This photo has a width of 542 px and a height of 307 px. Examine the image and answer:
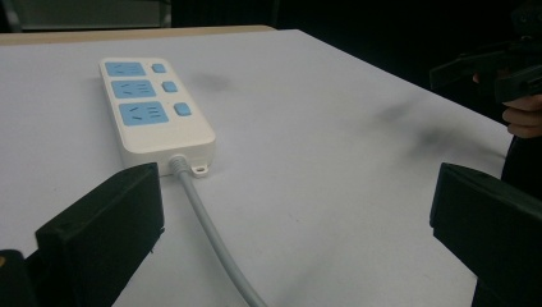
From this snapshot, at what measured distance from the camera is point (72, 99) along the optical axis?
0.892 feet

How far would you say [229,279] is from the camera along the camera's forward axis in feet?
0.56

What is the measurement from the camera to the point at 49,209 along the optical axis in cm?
17.9

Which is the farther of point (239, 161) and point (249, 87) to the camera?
point (249, 87)

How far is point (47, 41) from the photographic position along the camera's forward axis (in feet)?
1.28

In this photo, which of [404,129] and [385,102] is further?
[385,102]

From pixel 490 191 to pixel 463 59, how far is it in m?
0.34

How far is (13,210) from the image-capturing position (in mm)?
173

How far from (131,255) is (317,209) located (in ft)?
0.60

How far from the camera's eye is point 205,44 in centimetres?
46.6

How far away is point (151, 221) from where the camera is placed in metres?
0.08

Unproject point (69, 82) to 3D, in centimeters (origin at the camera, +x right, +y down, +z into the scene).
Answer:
(-21.4, -7.6, 29.2)

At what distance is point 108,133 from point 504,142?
55.1 cm

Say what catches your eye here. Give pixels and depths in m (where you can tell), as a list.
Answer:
- strip (154, 109): 0.240 m
- cord (211, 237)

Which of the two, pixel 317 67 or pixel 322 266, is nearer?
pixel 322 266

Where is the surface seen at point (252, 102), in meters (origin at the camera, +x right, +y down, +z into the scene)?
(-0.024, -0.064, 0.350)

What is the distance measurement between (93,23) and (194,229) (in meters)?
1.17

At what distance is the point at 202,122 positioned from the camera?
244 millimetres
